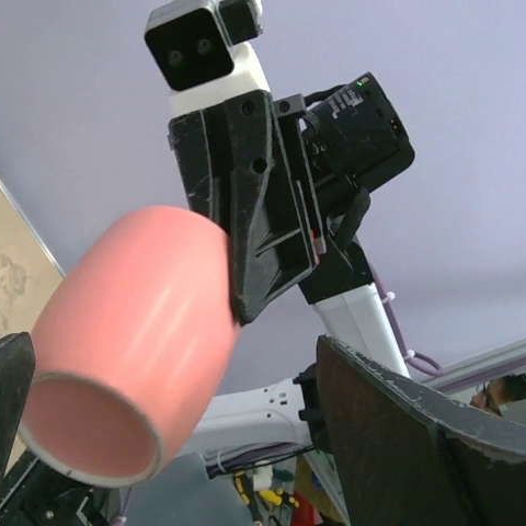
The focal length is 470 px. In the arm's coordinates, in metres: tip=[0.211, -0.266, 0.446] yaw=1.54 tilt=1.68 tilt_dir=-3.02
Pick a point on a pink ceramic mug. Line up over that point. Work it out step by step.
Pink ceramic mug: at (136, 329)
Spot straight below the gripper: (138, 360)
Gap right in the image ≈ -0.003 m
Gap up in the image ≈ 0.011 m
Image right, in the arm's axes = (cos(yaw), sin(yaw)) = (cos(1.54), sin(1.54)) = (0.031, 1.000)
Image up, in the arm's axes = (-sin(yaw), cos(yaw)) = (-1.000, 0.031)
Move = gap right · image right + gap up · image up = -0.003 · (0.031, 1.000) + 0.011 · (-1.000, 0.031) = (-0.011, -0.003) m
Target = tip + move = (0.211, -0.266) + (-0.011, -0.003) = (0.200, -0.269) m
Length of the move = √((-0.011)² + (-0.003)²) = 0.011 m
Lined up before moving (within 0.02 m)? 0.011 < 0.02, so yes
